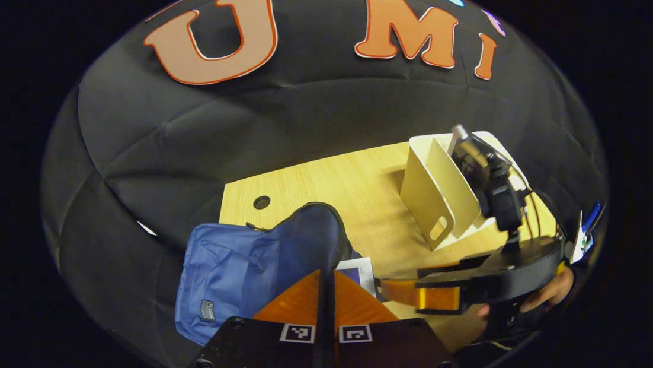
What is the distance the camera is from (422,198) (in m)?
0.410

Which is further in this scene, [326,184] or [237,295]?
[326,184]

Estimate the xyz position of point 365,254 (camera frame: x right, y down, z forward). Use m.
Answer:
(0.093, 0.184, 0.407)

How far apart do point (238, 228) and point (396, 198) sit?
1.412 ft

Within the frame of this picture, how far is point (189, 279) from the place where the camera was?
0.256m

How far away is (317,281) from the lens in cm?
11.6

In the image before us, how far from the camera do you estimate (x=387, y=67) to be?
40.7 centimetres

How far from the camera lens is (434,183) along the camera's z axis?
1.124ft

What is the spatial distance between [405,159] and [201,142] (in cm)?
67.5

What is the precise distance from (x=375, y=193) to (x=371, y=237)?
162 millimetres

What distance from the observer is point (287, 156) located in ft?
2.013

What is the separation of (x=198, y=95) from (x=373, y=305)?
0.540m

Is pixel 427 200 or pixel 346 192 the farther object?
pixel 346 192

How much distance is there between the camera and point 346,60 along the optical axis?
0.375 meters

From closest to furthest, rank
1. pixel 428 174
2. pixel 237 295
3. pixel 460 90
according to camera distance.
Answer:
pixel 237 295 → pixel 428 174 → pixel 460 90

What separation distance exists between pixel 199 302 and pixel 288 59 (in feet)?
1.974

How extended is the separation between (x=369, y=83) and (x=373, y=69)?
5.0 cm

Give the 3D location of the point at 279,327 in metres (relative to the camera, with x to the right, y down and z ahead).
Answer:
(-0.020, 0.072, 0.059)

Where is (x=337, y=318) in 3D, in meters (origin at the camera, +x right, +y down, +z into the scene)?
(0.006, 0.077, 0.074)

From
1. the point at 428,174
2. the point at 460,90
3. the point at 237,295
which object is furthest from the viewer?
the point at 460,90

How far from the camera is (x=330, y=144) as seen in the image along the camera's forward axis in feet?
2.040

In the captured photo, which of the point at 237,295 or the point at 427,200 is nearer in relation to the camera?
the point at 237,295

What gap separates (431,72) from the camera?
43.4cm
